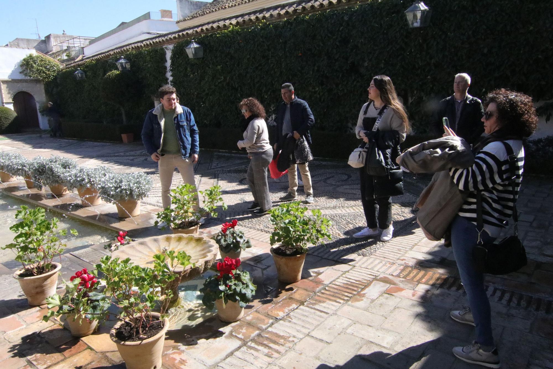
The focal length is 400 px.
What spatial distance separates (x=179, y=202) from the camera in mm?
4168

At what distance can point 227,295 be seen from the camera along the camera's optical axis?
8.91ft

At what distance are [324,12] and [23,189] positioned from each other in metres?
7.38

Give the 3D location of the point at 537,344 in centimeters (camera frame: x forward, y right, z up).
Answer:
(248, 161, -99)

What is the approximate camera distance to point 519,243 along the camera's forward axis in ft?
6.88

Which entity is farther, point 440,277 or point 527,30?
point 527,30

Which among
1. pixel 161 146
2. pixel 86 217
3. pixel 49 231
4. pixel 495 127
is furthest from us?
pixel 86 217

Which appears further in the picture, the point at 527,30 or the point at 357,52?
the point at 357,52

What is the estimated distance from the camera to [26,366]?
8.07 ft

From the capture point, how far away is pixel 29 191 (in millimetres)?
7512

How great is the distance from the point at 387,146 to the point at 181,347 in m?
2.51

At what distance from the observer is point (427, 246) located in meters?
4.13

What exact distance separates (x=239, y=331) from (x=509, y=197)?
6.14 feet

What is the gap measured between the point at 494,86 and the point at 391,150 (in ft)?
14.6

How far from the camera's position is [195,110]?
13.3 meters

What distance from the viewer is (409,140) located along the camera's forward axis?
27.5 ft

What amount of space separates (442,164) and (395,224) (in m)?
2.89

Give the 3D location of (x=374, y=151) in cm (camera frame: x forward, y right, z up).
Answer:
(380, 93, 31)

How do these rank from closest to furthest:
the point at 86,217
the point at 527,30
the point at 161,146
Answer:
the point at 161,146 < the point at 86,217 < the point at 527,30

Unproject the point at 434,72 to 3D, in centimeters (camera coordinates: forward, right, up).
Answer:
(784, 308, 219)

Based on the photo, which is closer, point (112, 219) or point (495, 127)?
point (495, 127)

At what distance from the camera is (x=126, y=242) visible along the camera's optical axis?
11.5 feet

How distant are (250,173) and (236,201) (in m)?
1.09
